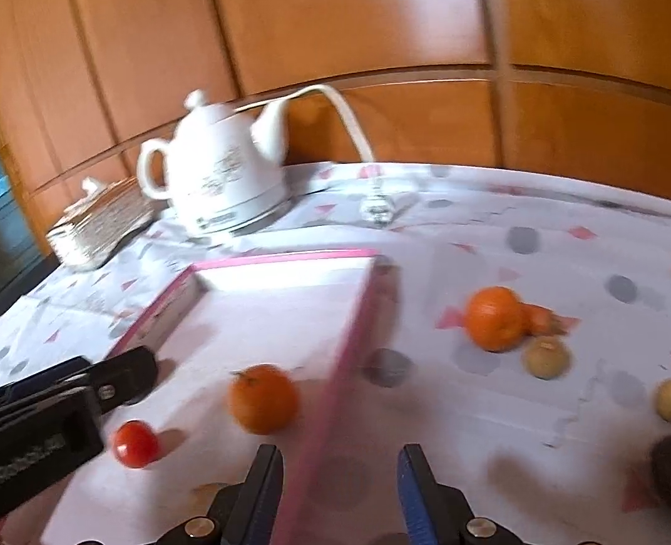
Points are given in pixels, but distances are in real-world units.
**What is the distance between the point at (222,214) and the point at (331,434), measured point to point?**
33.7 centimeters or so.

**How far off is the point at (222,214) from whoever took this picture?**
The camera is 45.7 centimeters from the point at (222,214).

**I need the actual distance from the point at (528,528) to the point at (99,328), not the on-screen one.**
About 42.7 centimeters apart.

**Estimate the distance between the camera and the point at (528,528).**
It's about 12.7 centimeters away.

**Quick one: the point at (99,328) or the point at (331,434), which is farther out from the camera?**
I'd go with the point at (99,328).

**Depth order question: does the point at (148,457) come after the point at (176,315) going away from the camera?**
Nope

